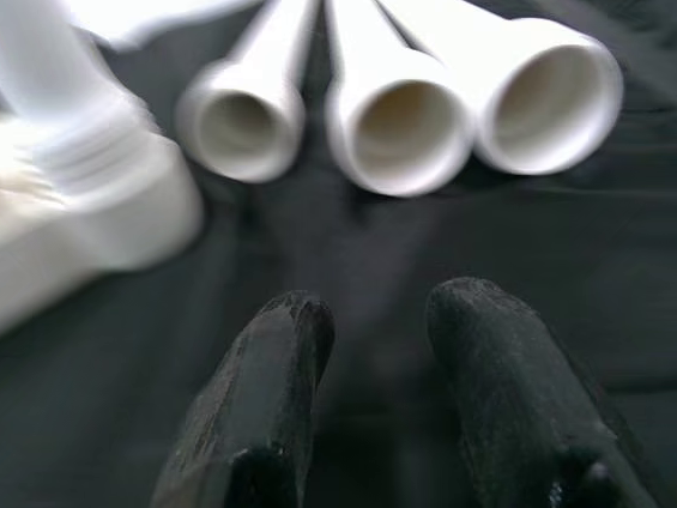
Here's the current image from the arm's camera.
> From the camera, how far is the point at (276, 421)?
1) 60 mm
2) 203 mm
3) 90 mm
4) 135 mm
1
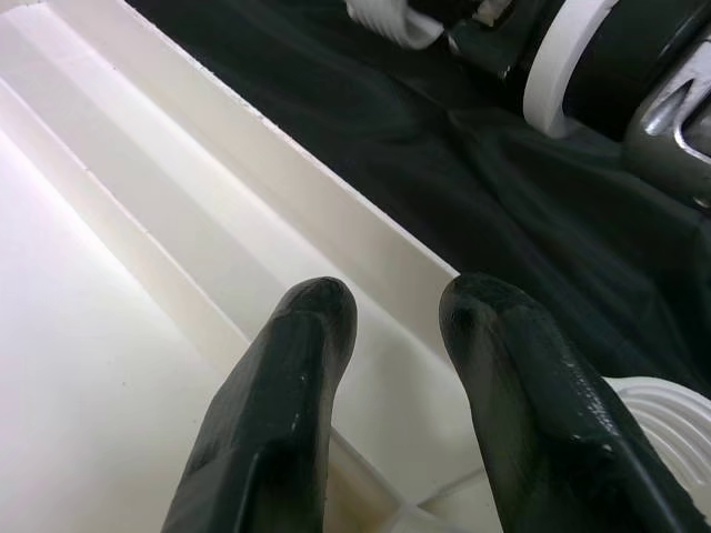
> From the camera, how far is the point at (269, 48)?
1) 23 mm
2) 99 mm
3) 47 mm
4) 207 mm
4
